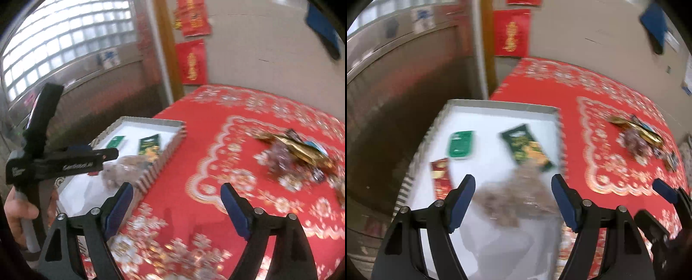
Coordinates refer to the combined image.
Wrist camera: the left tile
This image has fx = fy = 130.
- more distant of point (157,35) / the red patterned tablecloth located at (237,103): point (157,35)
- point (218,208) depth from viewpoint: 17.7 centimeters
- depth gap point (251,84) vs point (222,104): 8.8 centimeters
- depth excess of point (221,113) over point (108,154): 21.0 centimeters
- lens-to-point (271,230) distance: 5.1 centimeters
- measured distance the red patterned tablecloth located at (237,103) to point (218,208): 37.7 centimeters
